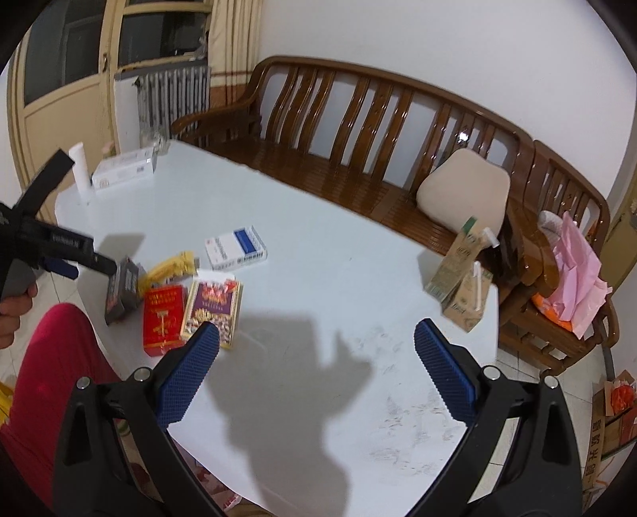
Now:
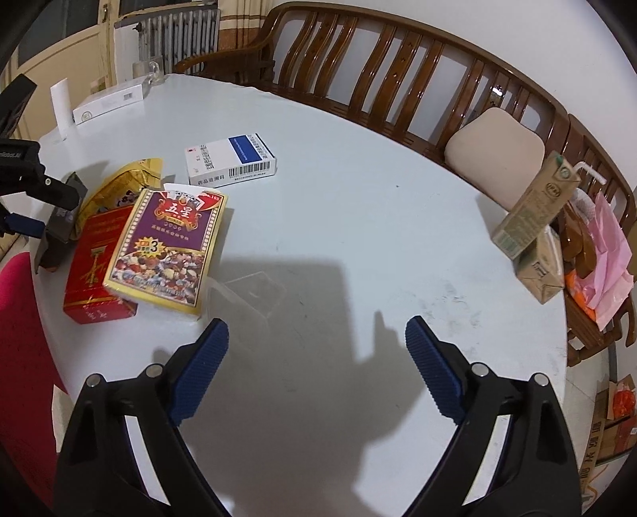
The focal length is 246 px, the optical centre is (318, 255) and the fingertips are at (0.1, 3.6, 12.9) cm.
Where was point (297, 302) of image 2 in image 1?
[283, 339]
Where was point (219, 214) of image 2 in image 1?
[237, 293]
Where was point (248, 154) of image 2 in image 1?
[248, 246]
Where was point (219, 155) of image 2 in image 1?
[230, 247]
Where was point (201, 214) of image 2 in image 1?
[227, 294]
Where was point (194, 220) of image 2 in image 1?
[224, 298]
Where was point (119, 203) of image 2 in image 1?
[167, 282]
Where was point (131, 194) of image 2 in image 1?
[176, 276]
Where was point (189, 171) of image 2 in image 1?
[211, 260]
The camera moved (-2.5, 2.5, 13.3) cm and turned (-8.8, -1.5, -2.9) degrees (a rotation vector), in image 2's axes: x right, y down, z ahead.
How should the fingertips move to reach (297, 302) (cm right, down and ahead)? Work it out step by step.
Same point in image 1: (283, 339)
Lens distortion: small
With the camera's turn undone = (283, 339) rotated by (8.8, 1.5, 2.9) degrees = (288, 297)
Disparity in x = 288 − 297 = -9 px, too small to triangulate
Estimated depth ≈ 15.6 cm
Right of the camera = (x − centre x) × depth ÷ focal length = (297 − 318) × 15.6 ÷ 246 = -1.3 cm
Down from the camera = (y − centre y) × depth ÷ focal length = (302 − 255) × 15.6 ÷ 246 = 3.0 cm
Offset = (right, down, depth) − fingertips = (-1.3, 3.0, 15.6) − (0.1, 3.6, 12.9) = (-1.4, -0.6, 2.7) cm
Between the fingers? no
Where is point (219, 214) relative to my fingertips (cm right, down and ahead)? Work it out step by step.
Same point in image 1: (237, 293)
Lens distortion: too large to triangulate
Estimated depth ≈ 15.4 cm
Right of the camera ≈ -6.7 cm
Down from the camera ≈ -2.8 cm
Offset = (right, down, depth) − fingertips = (-6.7, -2.8, 15.4) − (0.1, 3.6, 12.9) = (-6.8, -6.4, 2.5) cm
Between the fingers? no
